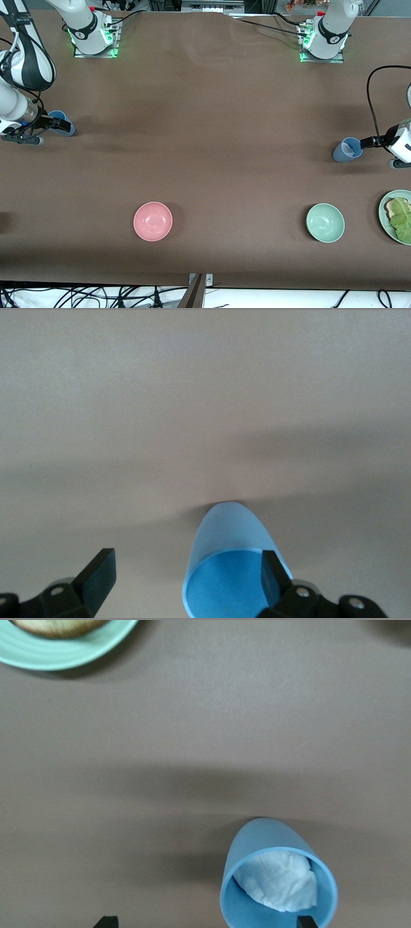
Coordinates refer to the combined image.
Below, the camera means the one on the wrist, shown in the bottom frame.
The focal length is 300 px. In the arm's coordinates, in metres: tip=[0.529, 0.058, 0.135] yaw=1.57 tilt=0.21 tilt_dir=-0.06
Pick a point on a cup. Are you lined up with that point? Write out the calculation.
Cup: pixel (276, 884)
Going straight down, the gripper lands at: (218, 830)
Offset right in the image: about 0.049 m
Offset up in the image: about -0.024 m
Image right, in the arm's axes = (cos(yaw), sin(yaw)) = (cos(1.57), sin(1.57)) = (0.001, 1.000)
Image up, in the arm's axes = (-sin(yaw), cos(yaw)) = (-1.000, 0.001)
Move = offset right * image right + offset up * image up = 0.049 * (0.001, 1.000) + (-0.024) * (-1.000, 0.001) = (0.024, 0.049) m
Target = tip + move = (0.529, 0.058) + (0.024, 0.049) = (0.553, 0.107) m
Length of the move = sqrt(0.024^2 + 0.049^2) = 0.055 m
Lined up (within 0.02 m)? 0.055 >= 0.02, so no
